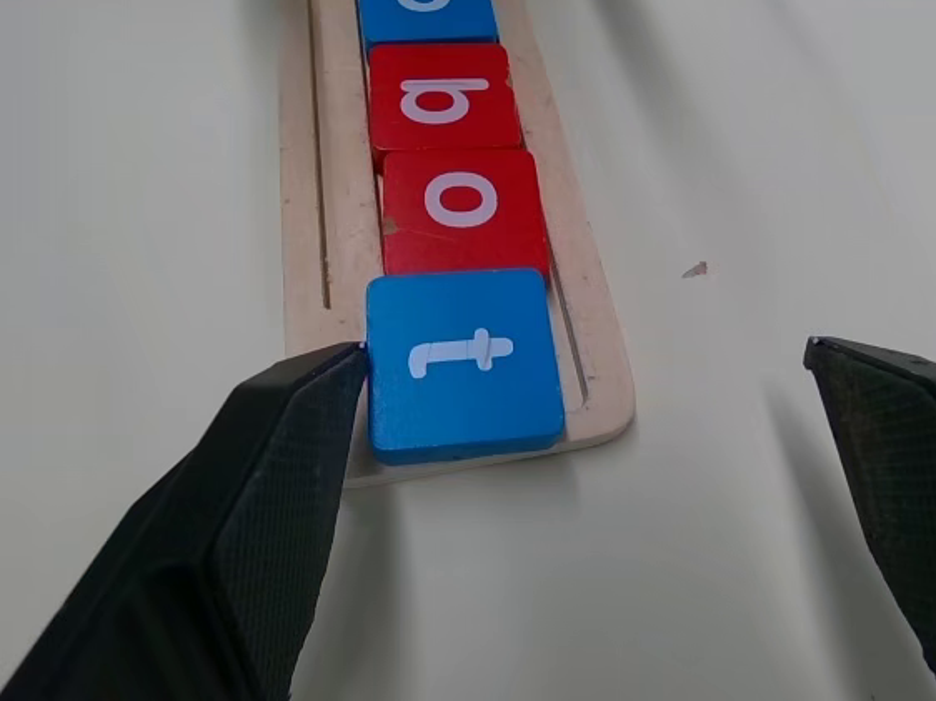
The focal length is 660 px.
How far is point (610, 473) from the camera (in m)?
0.12
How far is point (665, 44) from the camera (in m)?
0.17
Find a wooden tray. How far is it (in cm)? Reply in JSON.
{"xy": [330, 218], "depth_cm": 13.4}
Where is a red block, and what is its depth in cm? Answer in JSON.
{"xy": [460, 210], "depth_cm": 12.9}
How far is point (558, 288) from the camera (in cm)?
13.3
